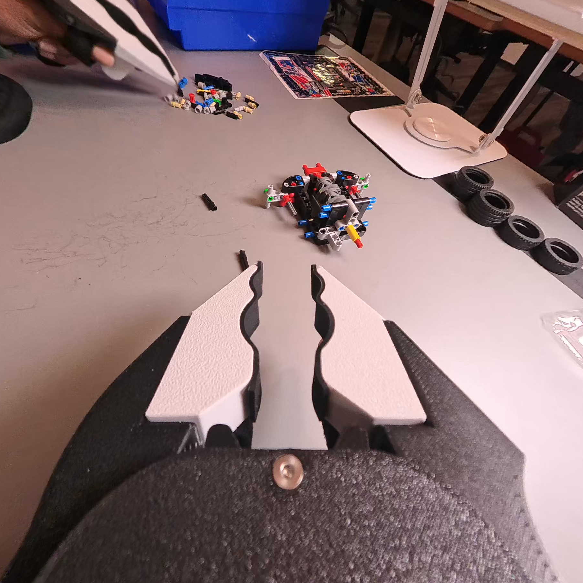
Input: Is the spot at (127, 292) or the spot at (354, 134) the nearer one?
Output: the spot at (127, 292)
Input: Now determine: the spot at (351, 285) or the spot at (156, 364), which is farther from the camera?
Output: the spot at (351, 285)
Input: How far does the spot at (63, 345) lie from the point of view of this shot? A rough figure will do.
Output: 7 inches
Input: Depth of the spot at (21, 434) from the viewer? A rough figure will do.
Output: 6 inches
